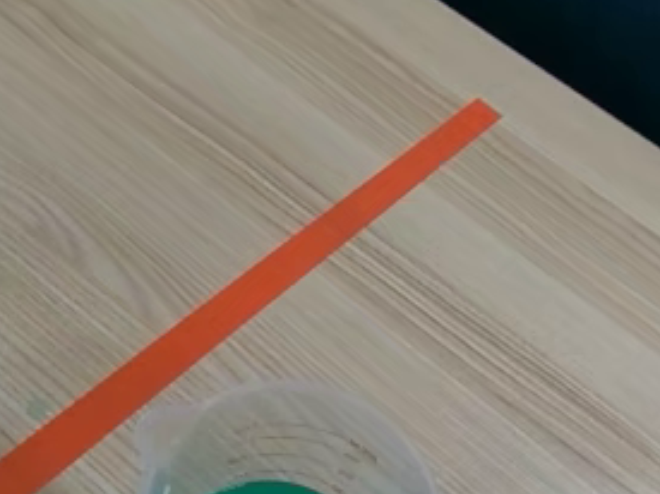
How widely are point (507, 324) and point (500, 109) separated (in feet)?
0.531

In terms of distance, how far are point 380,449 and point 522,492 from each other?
0.364 ft

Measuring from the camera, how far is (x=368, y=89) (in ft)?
1.811

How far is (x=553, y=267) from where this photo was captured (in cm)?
49.0

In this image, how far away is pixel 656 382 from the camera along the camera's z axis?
45.3cm

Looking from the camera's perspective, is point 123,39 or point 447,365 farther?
point 123,39

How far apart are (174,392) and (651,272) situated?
10.42 inches

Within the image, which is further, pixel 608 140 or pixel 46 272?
pixel 608 140

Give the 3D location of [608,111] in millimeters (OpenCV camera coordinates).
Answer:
(186, -90, 611)

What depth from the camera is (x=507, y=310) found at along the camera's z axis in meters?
0.465

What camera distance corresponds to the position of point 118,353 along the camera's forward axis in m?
0.410

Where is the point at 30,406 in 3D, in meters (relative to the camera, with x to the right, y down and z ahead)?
(-0.117, 0.064, 0.387)

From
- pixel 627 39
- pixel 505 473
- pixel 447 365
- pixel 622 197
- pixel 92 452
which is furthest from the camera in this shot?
pixel 627 39

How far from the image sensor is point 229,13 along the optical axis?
0.571 meters

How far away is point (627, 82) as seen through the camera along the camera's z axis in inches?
23.72

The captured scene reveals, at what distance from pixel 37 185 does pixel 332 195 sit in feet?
0.464

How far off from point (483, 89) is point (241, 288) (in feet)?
0.722

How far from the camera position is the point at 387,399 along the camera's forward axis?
0.419 metres

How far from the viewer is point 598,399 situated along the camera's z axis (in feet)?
1.443

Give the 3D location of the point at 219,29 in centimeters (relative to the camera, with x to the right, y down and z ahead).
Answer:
(-6.2, -12.5, 56.0)

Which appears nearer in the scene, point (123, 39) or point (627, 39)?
point (123, 39)

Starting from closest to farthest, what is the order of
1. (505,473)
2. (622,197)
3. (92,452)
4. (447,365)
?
(92,452)
(505,473)
(447,365)
(622,197)

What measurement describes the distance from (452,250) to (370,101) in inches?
4.41
